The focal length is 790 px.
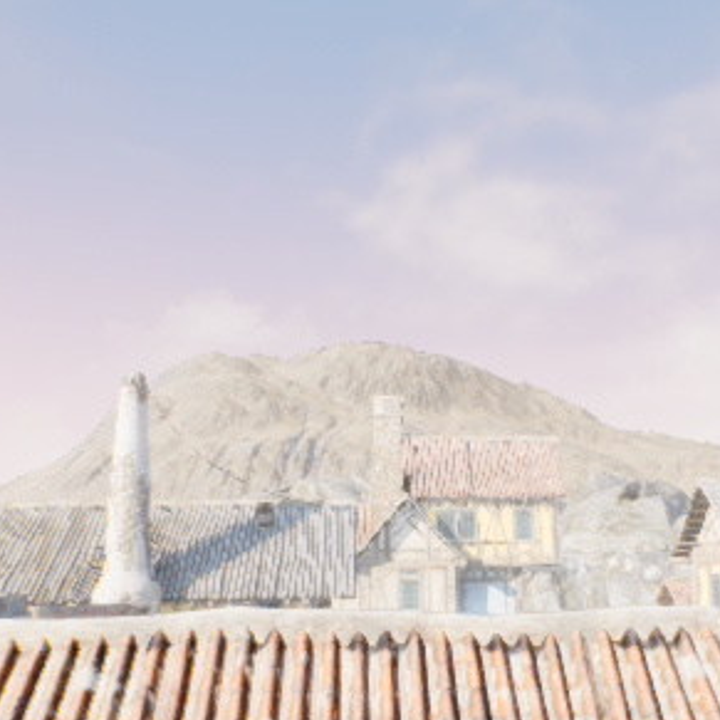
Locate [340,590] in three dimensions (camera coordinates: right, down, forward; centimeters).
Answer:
(-53, 671, 2164)

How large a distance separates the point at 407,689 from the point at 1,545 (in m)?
22.2

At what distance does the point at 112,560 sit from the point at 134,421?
385cm

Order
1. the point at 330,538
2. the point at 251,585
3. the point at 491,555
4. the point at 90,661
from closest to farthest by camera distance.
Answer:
the point at 90,661 < the point at 251,585 < the point at 330,538 < the point at 491,555

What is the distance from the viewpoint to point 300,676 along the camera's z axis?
15.6 feet

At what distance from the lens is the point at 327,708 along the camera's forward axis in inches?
179

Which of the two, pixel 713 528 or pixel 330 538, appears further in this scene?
pixel 713 528

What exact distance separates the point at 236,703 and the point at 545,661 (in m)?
2.01

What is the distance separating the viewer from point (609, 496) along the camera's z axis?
2907 inches

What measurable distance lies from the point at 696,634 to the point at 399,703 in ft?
7.07

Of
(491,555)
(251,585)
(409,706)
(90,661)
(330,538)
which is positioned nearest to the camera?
(409,706)

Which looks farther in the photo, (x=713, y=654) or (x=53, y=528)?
(x=53, y=528)

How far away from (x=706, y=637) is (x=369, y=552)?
94.3 ft

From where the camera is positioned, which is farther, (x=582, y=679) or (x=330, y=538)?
(x=330, y=538)

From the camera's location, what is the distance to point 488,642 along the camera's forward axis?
16.6 feet

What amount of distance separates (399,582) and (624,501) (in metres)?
48.5

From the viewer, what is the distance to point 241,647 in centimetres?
497

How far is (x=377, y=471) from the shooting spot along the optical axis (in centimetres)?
3578

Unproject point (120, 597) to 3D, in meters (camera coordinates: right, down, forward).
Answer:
(-6.29, 6.52, 20.73)

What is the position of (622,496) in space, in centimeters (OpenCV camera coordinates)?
(2577, 1400, 7428)

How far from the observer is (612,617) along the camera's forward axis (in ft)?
16.8

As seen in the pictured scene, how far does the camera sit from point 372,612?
5156 millimetres

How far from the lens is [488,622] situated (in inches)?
202
